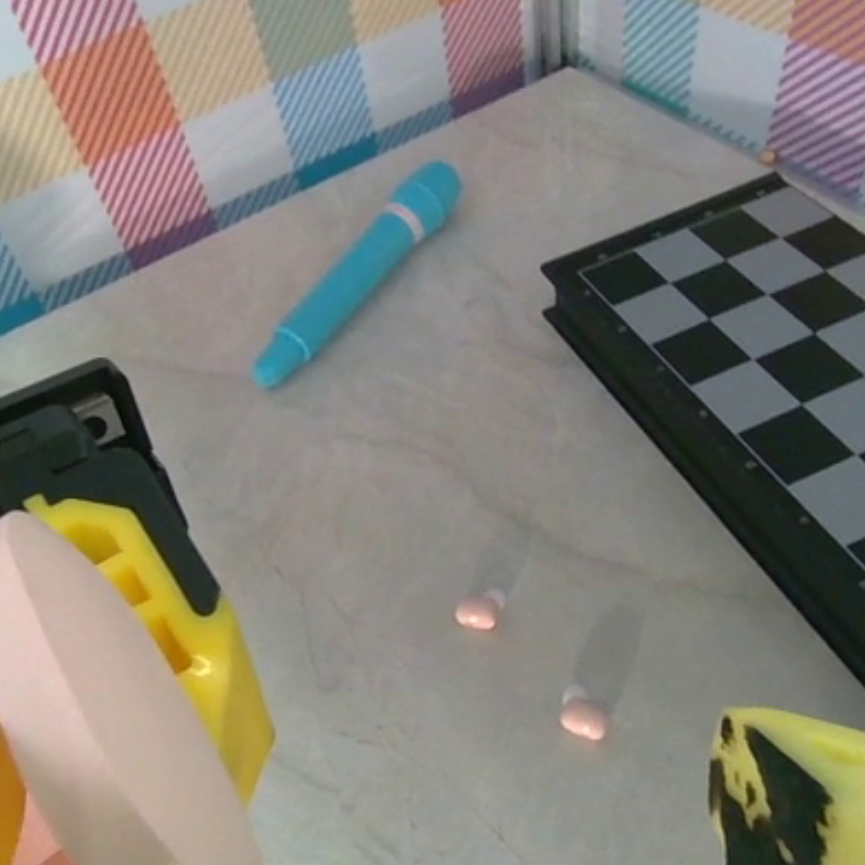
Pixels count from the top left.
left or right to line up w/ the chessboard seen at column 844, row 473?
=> I'm going with right.
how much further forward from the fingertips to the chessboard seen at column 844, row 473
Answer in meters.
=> 0.303m along the approach axis.
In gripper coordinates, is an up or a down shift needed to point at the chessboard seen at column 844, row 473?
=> You'd move down.
